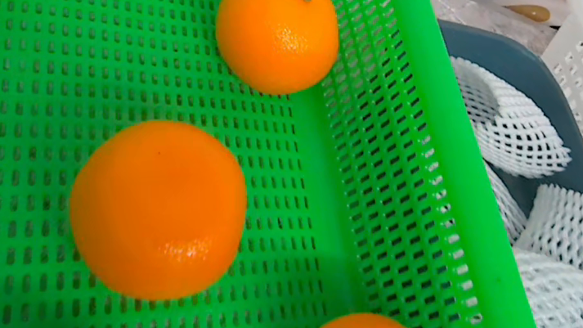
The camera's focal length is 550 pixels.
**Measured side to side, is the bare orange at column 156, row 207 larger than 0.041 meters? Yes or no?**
Yes.

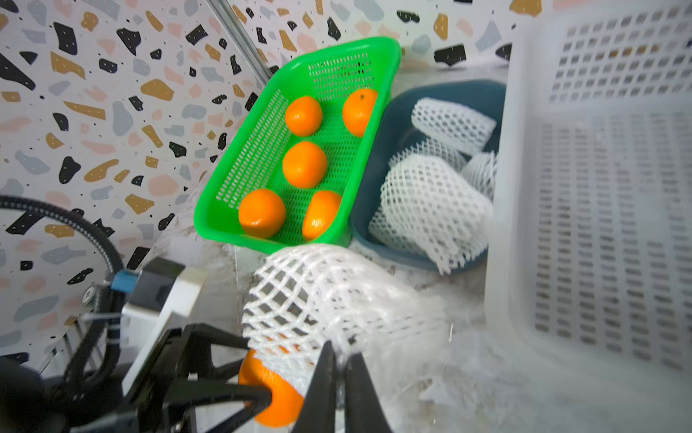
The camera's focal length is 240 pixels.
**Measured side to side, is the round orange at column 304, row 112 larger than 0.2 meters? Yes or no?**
No.

